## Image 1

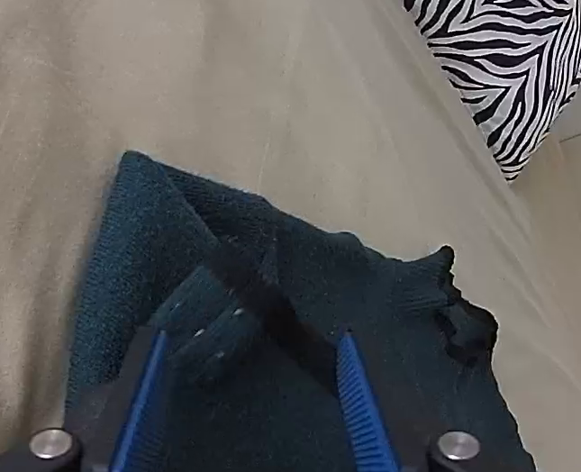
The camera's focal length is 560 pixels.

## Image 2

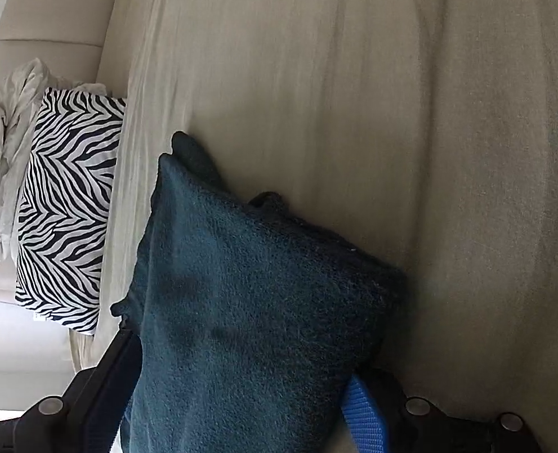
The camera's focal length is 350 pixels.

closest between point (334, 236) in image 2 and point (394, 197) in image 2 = point (394, 197) in image 2
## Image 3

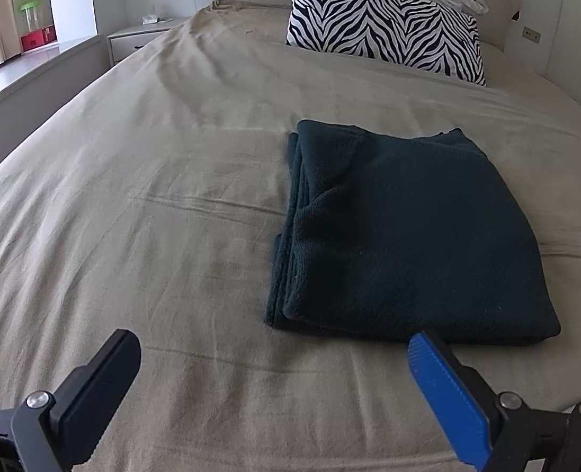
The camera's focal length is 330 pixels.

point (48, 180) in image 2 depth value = 63 centimeters
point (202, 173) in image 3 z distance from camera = 33 centimeters
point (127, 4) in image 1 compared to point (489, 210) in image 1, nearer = point (127, 4) in image 1
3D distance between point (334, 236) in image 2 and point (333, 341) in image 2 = 4 centimeters
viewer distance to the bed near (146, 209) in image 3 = 28 centimeters
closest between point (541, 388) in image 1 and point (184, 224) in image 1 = point (184, 224) in image 1
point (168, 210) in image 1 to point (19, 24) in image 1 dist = 8 centimeters
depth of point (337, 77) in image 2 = 13 centimeters
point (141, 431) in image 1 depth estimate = 9 centimeters
